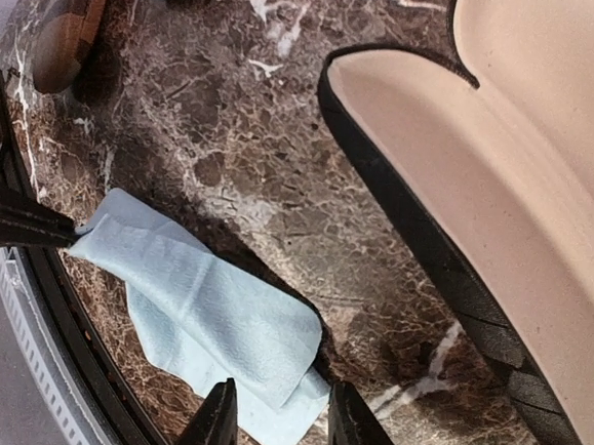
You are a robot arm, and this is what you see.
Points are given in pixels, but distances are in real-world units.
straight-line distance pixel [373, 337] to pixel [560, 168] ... 0.09 metres
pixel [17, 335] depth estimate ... 0.24 metres
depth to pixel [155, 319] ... 0.15 metres
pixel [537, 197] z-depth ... 0.10 metres
